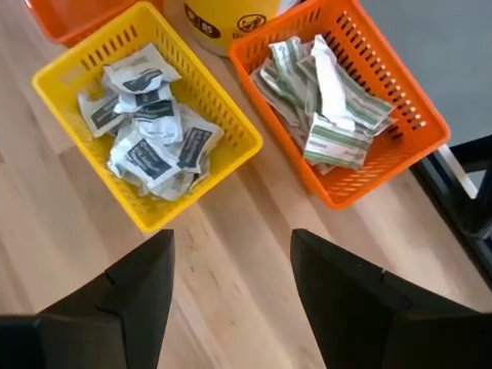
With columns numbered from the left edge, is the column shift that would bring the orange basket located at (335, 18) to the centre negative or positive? Negative.
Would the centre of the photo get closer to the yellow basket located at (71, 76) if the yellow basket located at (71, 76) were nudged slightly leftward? No.
